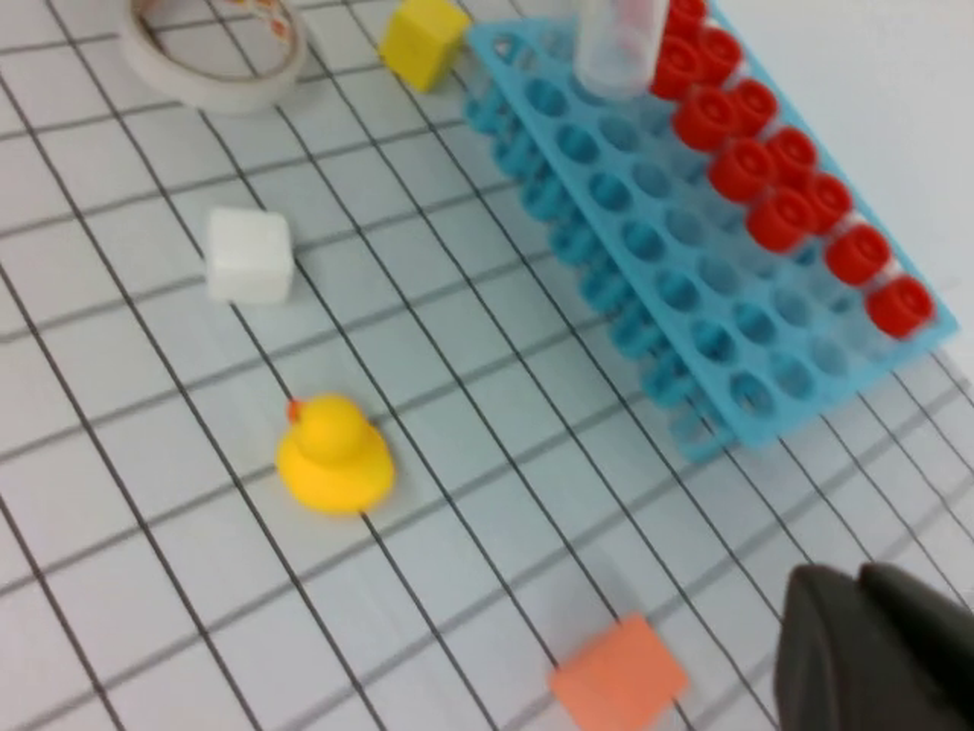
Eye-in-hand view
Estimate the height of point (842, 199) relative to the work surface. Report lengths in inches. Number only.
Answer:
2.6
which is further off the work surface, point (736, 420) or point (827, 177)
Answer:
point (827, 177)
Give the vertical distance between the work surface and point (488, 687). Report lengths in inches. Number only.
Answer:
0.0
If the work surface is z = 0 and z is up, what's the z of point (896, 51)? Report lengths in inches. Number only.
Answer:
3.7
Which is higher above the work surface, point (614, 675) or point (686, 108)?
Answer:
point (686, 108)
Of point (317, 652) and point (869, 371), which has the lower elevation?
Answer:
point (317, 652)
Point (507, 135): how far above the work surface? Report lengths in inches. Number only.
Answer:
0.8
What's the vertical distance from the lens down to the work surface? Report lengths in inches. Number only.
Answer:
14.3
